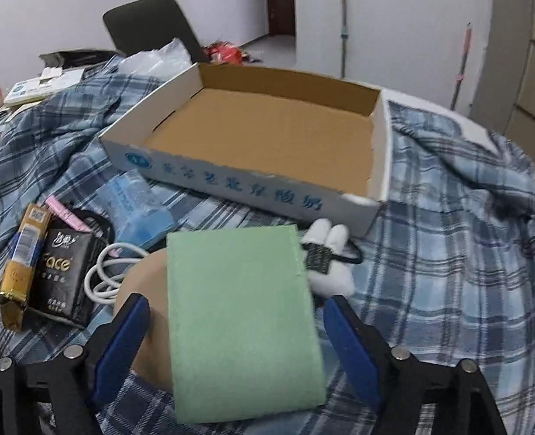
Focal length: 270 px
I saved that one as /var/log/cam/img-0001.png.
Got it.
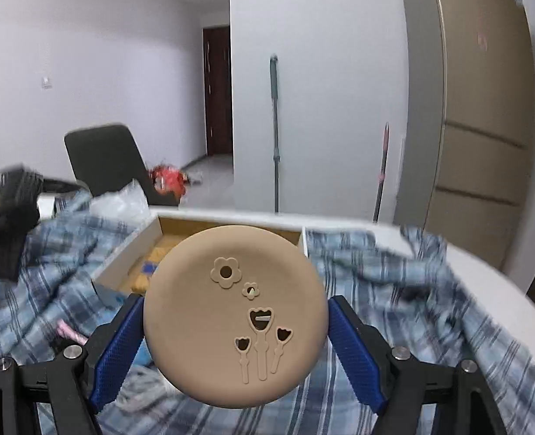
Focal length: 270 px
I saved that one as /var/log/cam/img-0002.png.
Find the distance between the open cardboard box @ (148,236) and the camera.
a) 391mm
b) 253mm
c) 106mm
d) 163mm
a
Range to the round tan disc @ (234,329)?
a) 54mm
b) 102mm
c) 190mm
b
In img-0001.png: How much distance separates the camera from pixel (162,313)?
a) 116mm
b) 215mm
a
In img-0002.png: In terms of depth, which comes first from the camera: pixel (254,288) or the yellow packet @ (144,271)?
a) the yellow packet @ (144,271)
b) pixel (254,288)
b
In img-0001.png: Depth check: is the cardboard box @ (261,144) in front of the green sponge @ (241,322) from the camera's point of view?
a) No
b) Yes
a
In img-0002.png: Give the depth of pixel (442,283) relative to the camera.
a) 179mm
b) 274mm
b
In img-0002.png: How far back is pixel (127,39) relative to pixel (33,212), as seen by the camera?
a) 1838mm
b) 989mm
a
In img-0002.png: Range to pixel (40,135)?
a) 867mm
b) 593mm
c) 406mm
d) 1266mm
d
